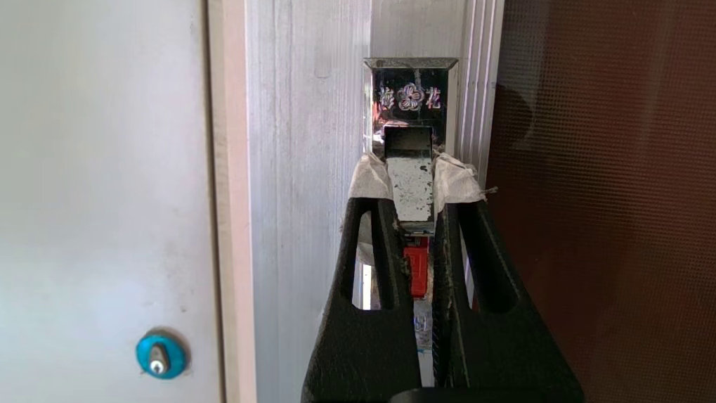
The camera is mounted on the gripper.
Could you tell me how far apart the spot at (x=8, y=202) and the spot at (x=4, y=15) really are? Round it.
16 centimetres.
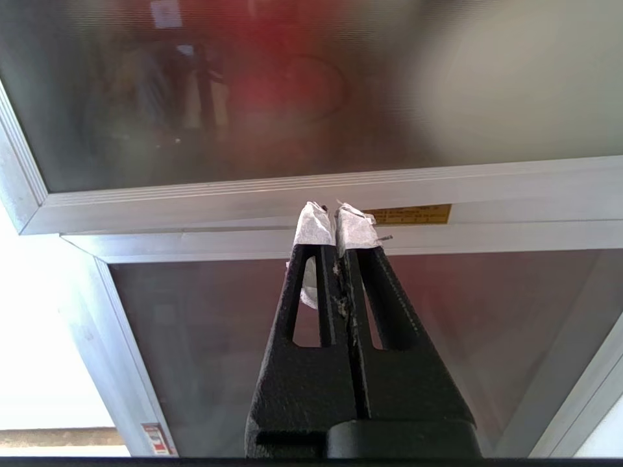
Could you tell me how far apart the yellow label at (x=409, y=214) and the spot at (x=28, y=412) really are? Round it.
97 centimetres.
